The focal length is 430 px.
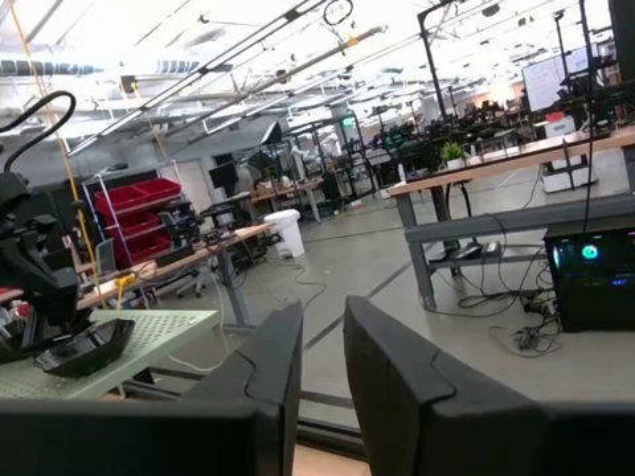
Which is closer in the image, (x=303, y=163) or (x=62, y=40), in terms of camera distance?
(x=62, y=40)

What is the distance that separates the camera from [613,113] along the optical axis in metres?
2.331

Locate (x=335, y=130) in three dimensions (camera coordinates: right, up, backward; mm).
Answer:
(198, 1295, -5196)

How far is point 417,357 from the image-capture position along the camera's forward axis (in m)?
0.073

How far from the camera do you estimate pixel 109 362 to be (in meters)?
0.371

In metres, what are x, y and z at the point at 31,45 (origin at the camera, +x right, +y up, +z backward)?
(-2.370, 1.595, -3.311)

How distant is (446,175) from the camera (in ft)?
7.434

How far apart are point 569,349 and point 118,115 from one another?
4533 millimetres

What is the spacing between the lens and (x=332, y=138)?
5.217 meters

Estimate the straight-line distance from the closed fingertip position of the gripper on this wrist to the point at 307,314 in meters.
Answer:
3.293

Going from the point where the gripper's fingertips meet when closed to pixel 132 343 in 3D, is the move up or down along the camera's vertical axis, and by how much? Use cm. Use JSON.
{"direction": "down", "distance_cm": 8.8}

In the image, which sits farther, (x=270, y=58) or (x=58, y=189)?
(x=270, y=58)

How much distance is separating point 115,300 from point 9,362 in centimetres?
197.5

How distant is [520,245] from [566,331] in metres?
0.724

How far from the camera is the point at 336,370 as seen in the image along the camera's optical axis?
2347 millimetres

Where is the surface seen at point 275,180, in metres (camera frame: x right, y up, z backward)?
(-0.511, 0.685, -5.091)

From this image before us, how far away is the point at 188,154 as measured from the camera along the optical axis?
4.878 metres

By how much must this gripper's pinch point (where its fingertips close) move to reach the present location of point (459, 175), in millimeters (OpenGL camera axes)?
(707, 335, -2122)

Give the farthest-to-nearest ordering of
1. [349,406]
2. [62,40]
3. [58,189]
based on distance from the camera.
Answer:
[58,189] → [62,40] → [349,406]

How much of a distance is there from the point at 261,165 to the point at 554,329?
362.6cm

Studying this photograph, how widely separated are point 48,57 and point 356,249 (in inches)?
134.77

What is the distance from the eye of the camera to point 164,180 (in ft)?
15.185

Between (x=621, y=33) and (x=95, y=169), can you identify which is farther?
(x=95, y=169)

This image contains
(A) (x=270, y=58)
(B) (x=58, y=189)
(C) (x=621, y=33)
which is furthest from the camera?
(A) (x=270, y=58)

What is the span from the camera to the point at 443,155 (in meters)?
2.429

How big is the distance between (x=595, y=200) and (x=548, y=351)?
2.423 feet

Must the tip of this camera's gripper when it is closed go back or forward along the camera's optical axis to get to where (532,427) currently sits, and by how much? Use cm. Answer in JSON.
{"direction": "back", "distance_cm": 7.0}
